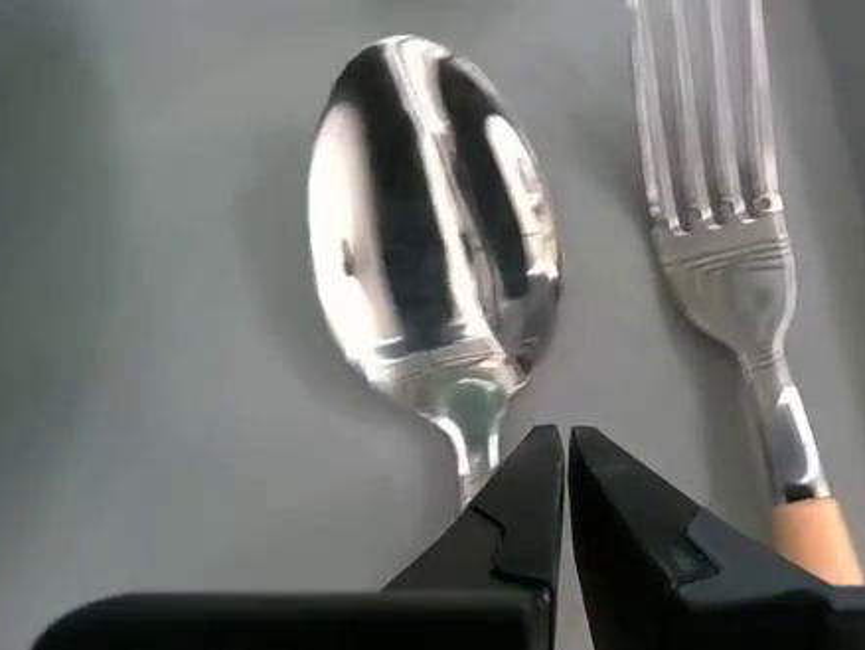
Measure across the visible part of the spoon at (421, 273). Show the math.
Actual size ≈ 4.3 cm
Opposite edges: (320, 303), (555, 234)
Apparent size = √((555 − 320)² + (303 − 234)²) = 245 px
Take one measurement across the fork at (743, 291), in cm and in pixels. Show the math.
Actual size ≈ 2.1 cm
Opposite edges: (677, 303), (794, 283)
Apparent size = √((794 − 677)² + (303 − 283)²) = 119 px
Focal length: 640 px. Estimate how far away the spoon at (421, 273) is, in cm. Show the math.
Depth = focal length × actual size / apparent size = 640 × 4.3 / 245 = 11.2 cm
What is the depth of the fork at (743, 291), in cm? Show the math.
Depth = focal length × actual size / apparent size = 640 × 2.1 / 119 = 11.3 cm
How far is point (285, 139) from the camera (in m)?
0.12
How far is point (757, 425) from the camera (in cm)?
11.5
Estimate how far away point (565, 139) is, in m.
0.12
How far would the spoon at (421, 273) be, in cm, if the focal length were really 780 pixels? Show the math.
Depth = focal length × actual size / apparent size = 780 × 4.3 / 245 = 13.7 cm
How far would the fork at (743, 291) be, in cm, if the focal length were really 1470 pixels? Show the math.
Depth = focal length × actual size / apparent size = 1470 × 2.1 / 119 = 25.9 cm
